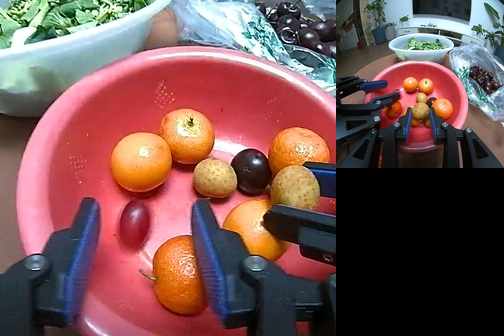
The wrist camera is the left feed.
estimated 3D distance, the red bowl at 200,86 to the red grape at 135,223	12 cm.
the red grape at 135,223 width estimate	2 cm.
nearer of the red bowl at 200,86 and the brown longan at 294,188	The brown longan.
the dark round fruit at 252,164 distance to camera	19 cm.
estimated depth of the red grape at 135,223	17 cm.
